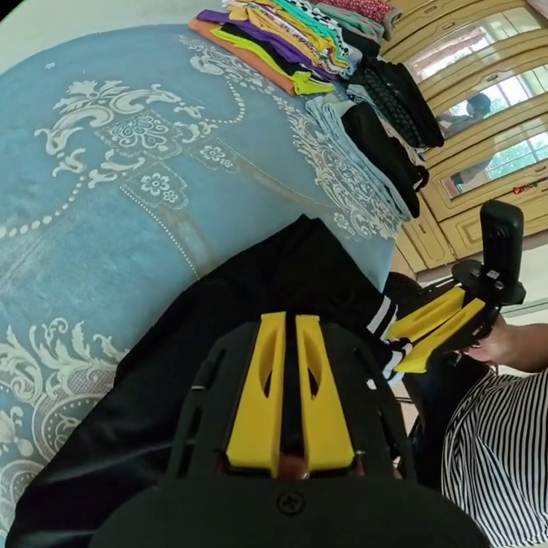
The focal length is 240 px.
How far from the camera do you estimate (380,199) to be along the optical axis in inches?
29.45

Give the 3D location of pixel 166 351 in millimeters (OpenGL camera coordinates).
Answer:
(-115, -77, -227)

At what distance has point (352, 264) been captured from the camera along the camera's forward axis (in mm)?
481

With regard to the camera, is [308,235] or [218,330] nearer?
[218,330]

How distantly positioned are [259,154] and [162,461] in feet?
1.866

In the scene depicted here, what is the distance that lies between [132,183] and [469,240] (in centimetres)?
239.1

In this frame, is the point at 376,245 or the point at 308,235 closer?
the point at 308,235

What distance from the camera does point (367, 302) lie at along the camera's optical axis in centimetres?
46.5

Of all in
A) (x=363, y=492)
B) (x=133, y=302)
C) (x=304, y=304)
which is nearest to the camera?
(x=363, y=492)

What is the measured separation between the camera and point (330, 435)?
58mm

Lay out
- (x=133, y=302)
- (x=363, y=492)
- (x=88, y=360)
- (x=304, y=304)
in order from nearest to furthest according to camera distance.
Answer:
(x=363, y=492), (x=88, y=360), (x=133, y=302), (x=304, y=304)

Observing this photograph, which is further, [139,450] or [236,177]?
[236,177]

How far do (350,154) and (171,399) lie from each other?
823 millimetres

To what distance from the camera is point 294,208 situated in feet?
1.630

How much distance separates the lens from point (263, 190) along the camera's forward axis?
0.468 metres

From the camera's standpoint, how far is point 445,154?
1.440 meters

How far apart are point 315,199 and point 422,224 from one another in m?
1.863

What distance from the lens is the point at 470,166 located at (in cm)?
139.4

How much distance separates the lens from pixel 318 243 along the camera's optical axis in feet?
1.467

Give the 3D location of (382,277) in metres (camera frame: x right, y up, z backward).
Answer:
(0.289, -0.002, -0.593)

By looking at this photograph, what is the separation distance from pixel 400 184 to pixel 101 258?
83.7cm

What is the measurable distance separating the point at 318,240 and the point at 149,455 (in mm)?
429

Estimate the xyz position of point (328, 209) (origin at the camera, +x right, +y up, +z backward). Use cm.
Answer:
(12.8, 15.9, -56.2)
